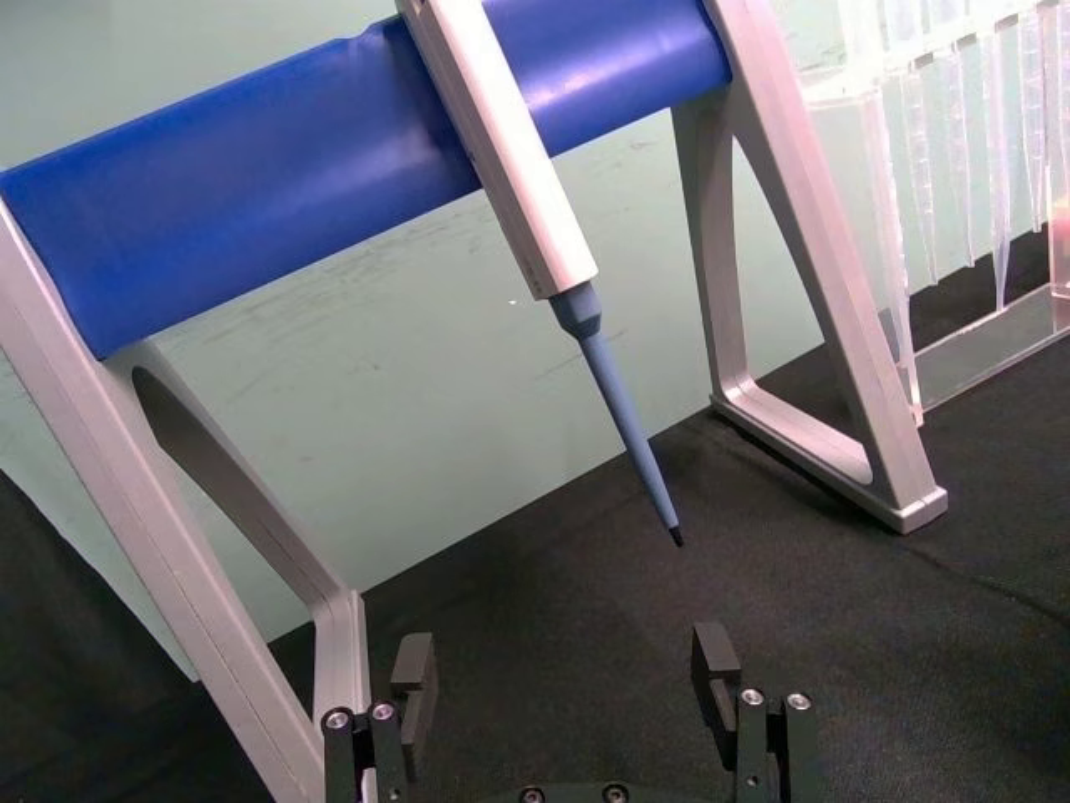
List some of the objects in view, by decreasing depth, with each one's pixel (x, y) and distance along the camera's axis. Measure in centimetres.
clear plastic tube: [990, 40]; 37.7 cm
clear plastic tube: [1030, 61]; 37.0 cm
clear plastic tube: [893, 271]; 32.8 cm
white pipette: [457, 42]; 20.9 cm

